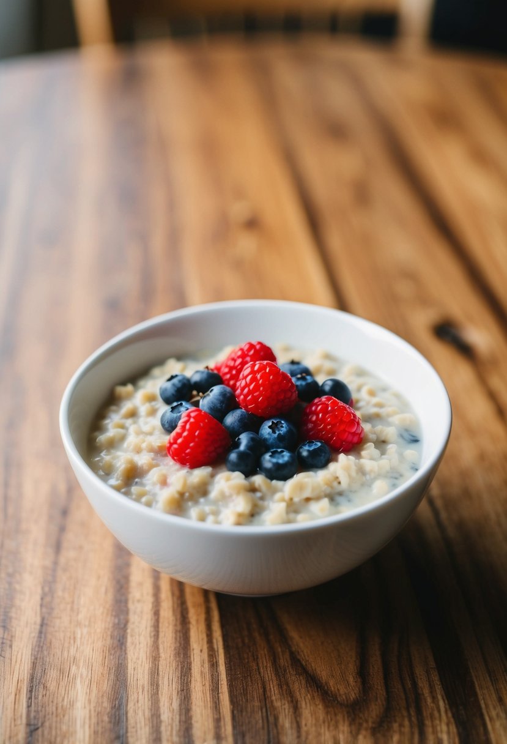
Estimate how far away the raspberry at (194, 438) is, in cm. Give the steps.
Edge pixels: (210, 415), (181, 465)
Actual size: about 2.0 cm
Apparent size = sqrt((210 - 181)^2 + (465 - 415)^2) = 58 px
Focal length: about 1130 px
Depth = focal length * actual size / apparent size = 1130 * 2.0 / 58 = 39.0 cm
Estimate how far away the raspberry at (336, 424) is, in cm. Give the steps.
Edge pixels: (303, 411), (364, 436)
Actual size: about 2.3 cm
Apparent size = sqrt((364 - 303)^2 + (436 - 411)^2) = 66 px
Depth = focal length * actual size / apparent size = 1130 * 2.3 / 66 = 39.4 cm
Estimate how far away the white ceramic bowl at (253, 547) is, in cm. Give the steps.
Edge pixels: (59, 427), (450, 427)
Actual size: about 13.0 cm
Apparent size = 450 - 59 = 391 px
Depth = focal length * actual size / apparent size = 1130 * 13.0 / 391 = 37.6 cm
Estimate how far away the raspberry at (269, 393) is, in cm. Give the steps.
Edge pixels: (234, 392), (297, 392)
Actual size: about 2.2 cm
Apparent size = 297 - 234 = 63 px
Depth = focal length * actual size / apparent size = 1130 * 2.2 / 63 = 39.5 cm
